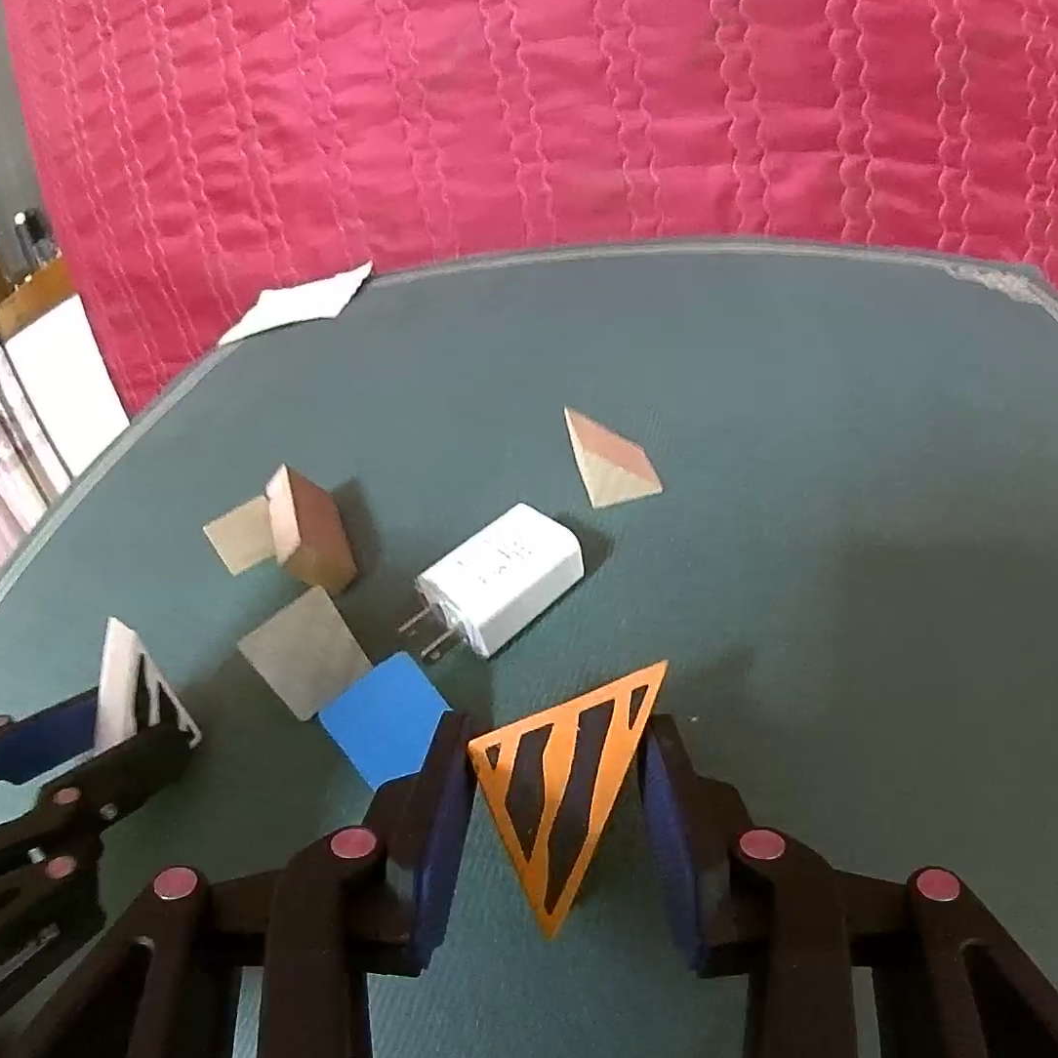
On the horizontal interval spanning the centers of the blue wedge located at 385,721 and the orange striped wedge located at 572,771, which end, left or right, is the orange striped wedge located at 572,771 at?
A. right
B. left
A. right
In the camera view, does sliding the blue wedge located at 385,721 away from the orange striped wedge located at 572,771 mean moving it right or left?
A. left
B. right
A. left
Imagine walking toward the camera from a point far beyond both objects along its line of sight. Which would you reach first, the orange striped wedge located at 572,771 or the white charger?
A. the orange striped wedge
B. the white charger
B. the white charger
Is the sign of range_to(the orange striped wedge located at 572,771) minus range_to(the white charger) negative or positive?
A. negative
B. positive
A. negative
